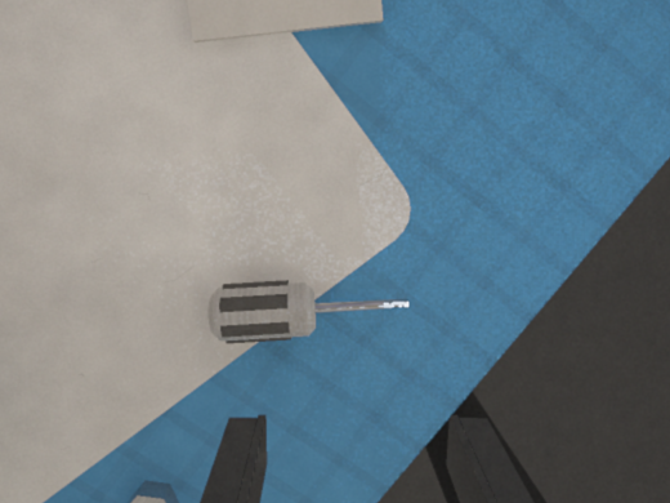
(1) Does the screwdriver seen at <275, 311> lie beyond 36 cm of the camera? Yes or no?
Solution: no
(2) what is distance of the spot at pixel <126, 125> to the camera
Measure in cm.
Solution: 19.0 cm
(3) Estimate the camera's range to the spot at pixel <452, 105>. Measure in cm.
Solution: 19.5 cm
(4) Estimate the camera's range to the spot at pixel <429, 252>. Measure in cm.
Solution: 20.7 cm
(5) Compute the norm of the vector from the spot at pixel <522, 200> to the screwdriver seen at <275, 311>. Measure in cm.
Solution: 11.1 cm
